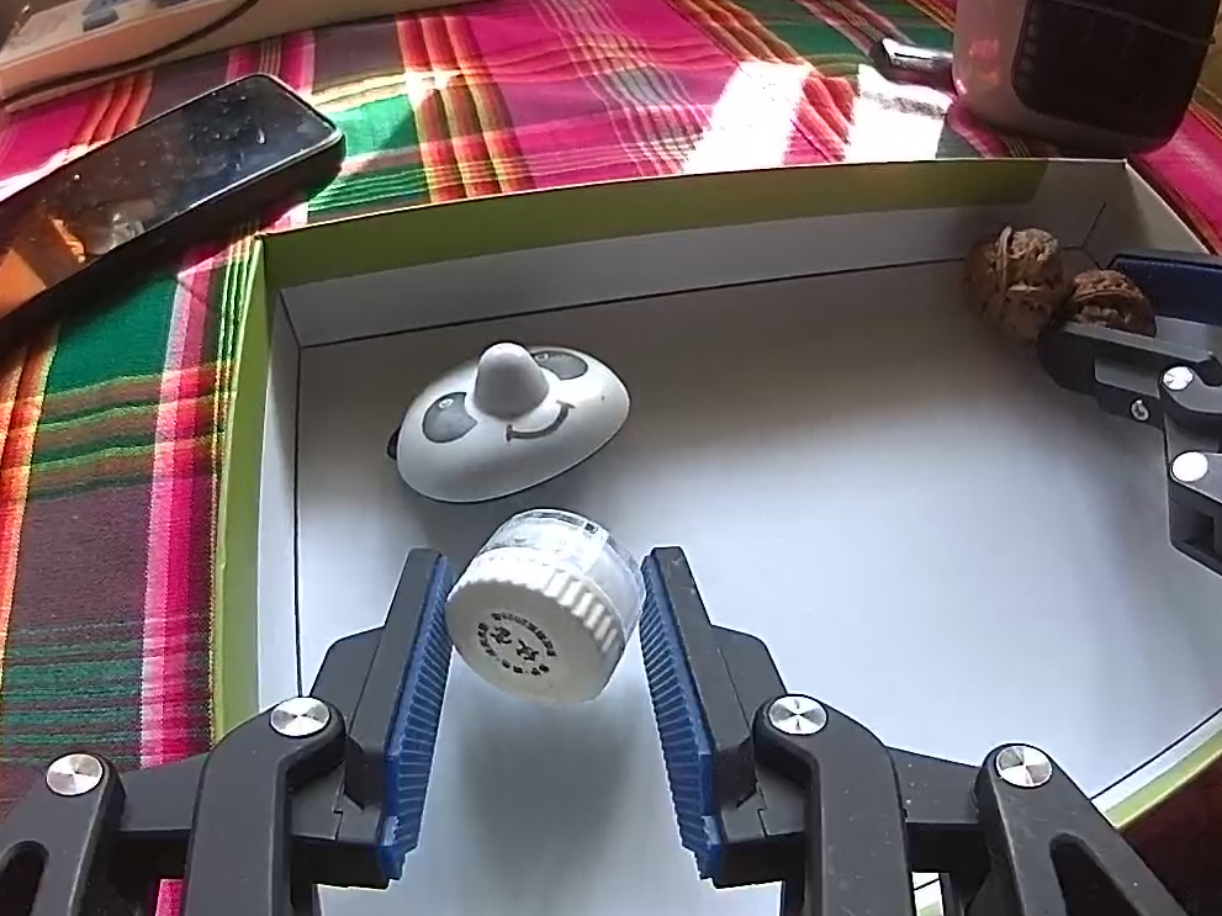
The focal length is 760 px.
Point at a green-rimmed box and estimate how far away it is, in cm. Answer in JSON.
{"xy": [248, 404], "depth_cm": 12.6}
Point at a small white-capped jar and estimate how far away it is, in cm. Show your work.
Location: (544, 614)
Endpoints: (466, 565), (626, 645)
Span in the image = √((626 - 466)² + (645 - 565)²) = 179 px
Actual span ≈ 2.5 cm
Depth = focal length · actual span / span in the image = 760 · 2.5 / 179 = 10.6 cm
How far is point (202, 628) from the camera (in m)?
0.131
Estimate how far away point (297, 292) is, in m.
0.160
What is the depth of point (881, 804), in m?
0.061
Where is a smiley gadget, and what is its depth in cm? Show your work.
Location: (513, 419)
Endpoints: (403, 479), (604, 365)
Span in the image = √((604 - 403)² + (479 - 365)²) = 231 px
Actual span ≈ 4.3 cm
Depth = focal length · actual span / span in the image = 760 · 4.3 / 231 = 14.1 cm
